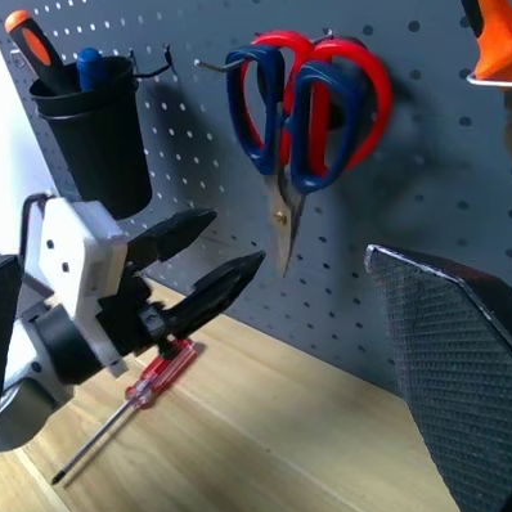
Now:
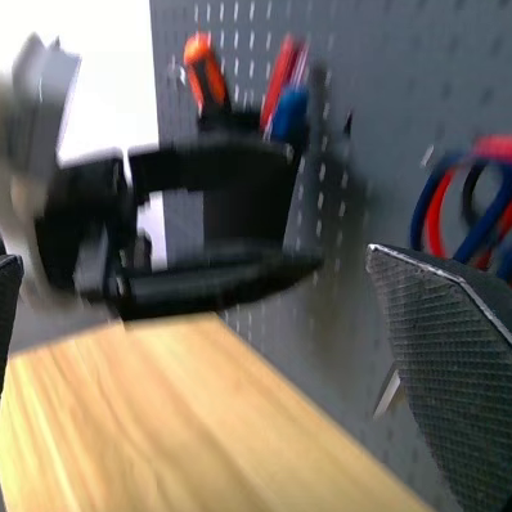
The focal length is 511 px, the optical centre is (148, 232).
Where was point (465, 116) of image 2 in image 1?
[247, 22]
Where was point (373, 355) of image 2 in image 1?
[254, 253]
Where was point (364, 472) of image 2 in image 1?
[279, 355]
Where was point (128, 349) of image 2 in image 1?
hidden
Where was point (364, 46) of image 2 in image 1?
out of view
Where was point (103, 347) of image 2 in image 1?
hidden
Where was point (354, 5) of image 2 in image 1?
out of view
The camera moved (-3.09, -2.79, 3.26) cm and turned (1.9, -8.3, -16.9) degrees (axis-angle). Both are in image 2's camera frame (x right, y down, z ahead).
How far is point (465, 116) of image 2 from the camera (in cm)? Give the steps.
In image 1: (247, 22)
Lens distortion: small
Corrected for the turn = (247, 22) rotated by (-1.9, 8.3, 16.9) degrees = (381, 82)
Parallax in x = 381 - 465 = -84 px
Pixels from centre = 381 - 148 = 233 px
Depth = (focal length * move right - pixels from centre * move ahead) / parallax = (511 * (-3.09) - 233 * 3.26) / (-84) = (-1578.99 - 759.58) / (-84) = -2338.57 / (-84) = 27.8 cm
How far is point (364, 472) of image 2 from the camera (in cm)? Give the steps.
In image 1: (279, 355)
Lens distortion: too large to triangulate
Depth ~ 40.5 cm
